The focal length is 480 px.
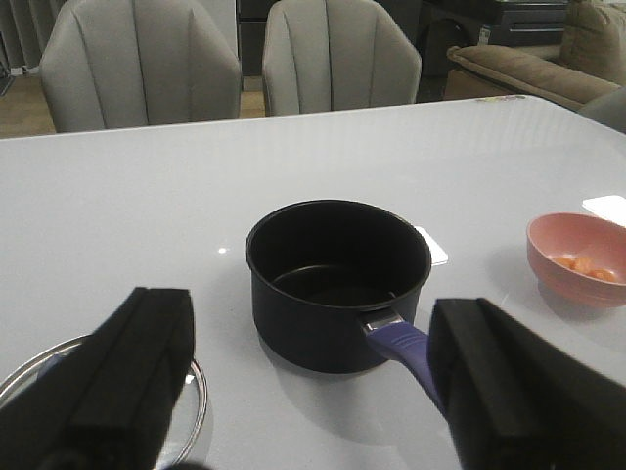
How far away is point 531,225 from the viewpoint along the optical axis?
0.537 metres

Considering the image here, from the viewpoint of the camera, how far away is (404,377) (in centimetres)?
42.7

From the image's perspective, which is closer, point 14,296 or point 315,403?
point 315,403

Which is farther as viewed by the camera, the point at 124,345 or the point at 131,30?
the point at 131,30

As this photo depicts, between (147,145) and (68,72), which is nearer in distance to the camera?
(147,145)

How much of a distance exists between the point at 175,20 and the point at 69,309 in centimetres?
99.7

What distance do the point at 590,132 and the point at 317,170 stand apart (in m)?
0.589

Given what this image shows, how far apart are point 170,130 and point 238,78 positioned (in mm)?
441

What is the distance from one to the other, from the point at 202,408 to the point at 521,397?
351 mm

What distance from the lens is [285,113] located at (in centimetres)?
135.8

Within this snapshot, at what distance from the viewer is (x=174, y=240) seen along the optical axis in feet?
1.939

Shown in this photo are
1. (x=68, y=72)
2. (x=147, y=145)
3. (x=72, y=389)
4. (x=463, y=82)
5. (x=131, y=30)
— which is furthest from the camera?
(x=463, y=82)

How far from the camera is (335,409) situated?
398 mm

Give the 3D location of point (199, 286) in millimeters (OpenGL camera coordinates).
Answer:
(-124, -79, -520)

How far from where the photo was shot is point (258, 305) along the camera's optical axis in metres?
0.432

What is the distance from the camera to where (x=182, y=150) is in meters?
0.814

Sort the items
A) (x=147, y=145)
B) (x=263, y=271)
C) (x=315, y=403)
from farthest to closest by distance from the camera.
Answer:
(x=147, y=145), (x=263, y=271), (x=315, y=403)

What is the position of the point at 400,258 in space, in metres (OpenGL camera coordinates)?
(0.088, -0.046, -0.487)

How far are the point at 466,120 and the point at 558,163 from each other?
8.60 inches

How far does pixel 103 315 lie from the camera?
478mm

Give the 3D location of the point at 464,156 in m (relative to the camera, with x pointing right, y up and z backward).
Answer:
(0.264, 0.100, -0.845)

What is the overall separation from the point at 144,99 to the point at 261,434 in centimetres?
114.6

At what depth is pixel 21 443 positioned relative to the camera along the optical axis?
6.4 centimetres
